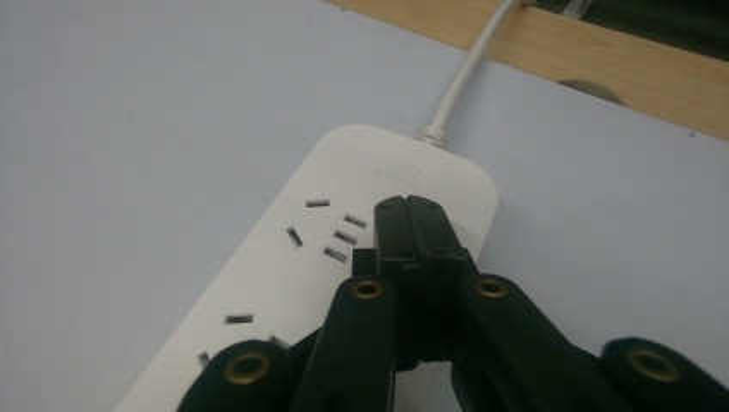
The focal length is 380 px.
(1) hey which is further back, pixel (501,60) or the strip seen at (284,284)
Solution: pixel (501,60)
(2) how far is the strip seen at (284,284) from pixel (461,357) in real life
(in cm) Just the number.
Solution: 5.6
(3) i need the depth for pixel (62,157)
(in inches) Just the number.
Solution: 7.0
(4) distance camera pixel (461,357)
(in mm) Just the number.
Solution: 72
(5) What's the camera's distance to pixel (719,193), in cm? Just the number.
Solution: 15.8
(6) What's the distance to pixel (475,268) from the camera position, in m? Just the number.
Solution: 0.081
